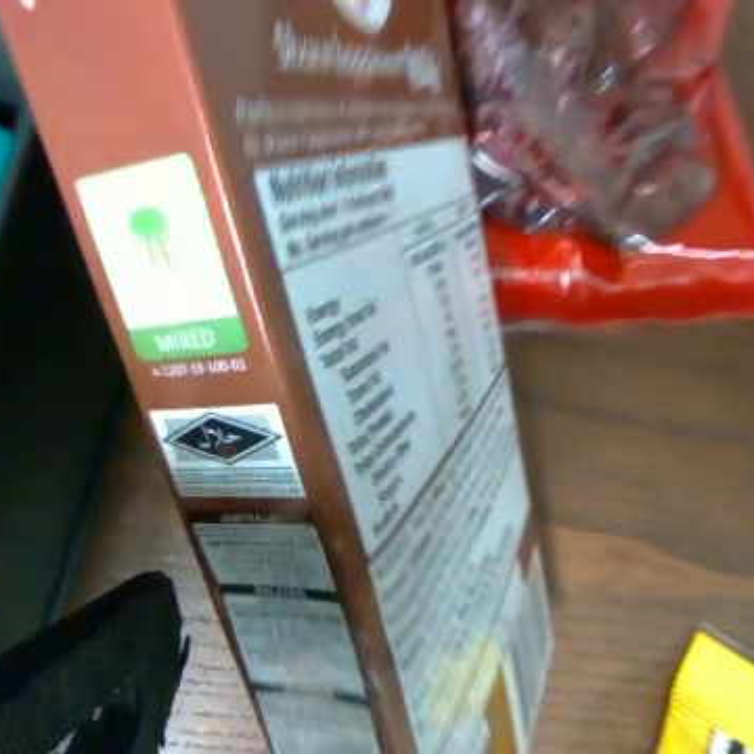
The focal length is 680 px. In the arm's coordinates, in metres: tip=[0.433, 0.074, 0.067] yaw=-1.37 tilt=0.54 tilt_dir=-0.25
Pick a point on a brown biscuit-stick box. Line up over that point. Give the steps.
Brown biscuit-stick box: pixel (250, 122)
Where the gripper would land: (455, 613)
Offset right in the image: about -0.029 m
Offset up in the image: about 0.057 m
Image right, in the arm's axes = (cos(yaw), sin(yaw)) = (cos(-1.37), sin(-1.37)) = (0.199, -0.980)
Image up, in the arm's axes = (-sin(yaw), cos(yaw)) = (0.980, 0.199)
Move = offset right * image right + offset up * image up = -0.029 * (0.199, -0.980) + 0.057 * (0.980, 0.199) = (0.050, 0.040) m
Target = tip + move = (0.433, 0.074) + (0.050, 0.040) = (0.483, 0.114) m
Length of the move = sqrt(0.050^2 + 0.040^2) = 0.064 m
Lined up to begin with (within 0.02 m)? 0.064 >= 0.02, so no
